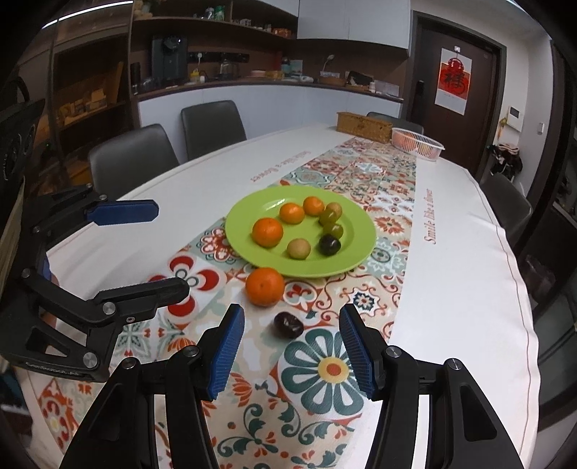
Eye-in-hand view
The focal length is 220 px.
The depth gap between the point at <288, 171> and the farther point at <460, 157> is 1139 mm.
Of the point at <136, 88> and the point at <428, 200>, the more remote from the camera is the point at <136, 88>.
The distance between the lens and the point at <330, 295> is 244 mm.
Measured from the camera, the point at <315, 77> is 1760 mm away.
The vector from the point at <141, 153> to the point at <428, 200> has a length of 992 mm.
In this image, the depth of the point at <141, 153> is roughly 678 mm.
